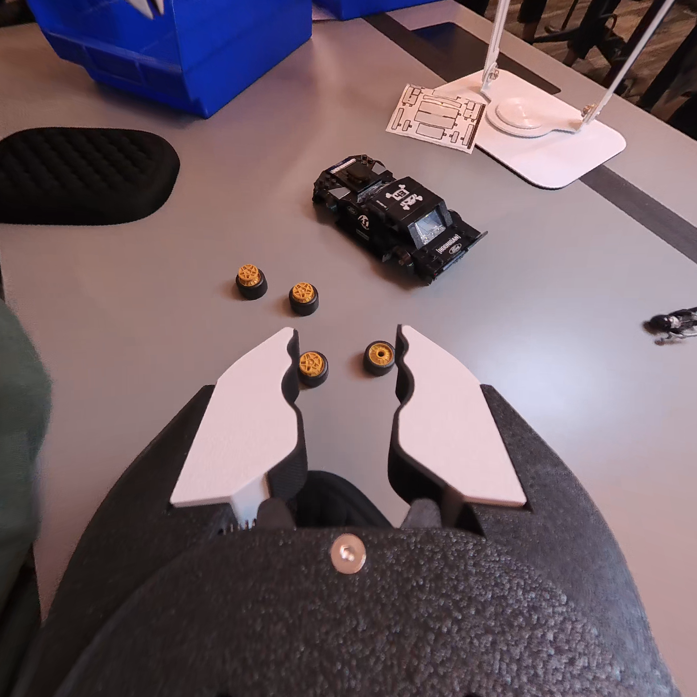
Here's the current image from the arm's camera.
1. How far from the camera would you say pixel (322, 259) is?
10.6 inches
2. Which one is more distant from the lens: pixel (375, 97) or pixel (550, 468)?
Pixel (375, 97)
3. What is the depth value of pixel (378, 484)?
7.5 inches
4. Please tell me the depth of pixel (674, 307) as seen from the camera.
10.2 inches
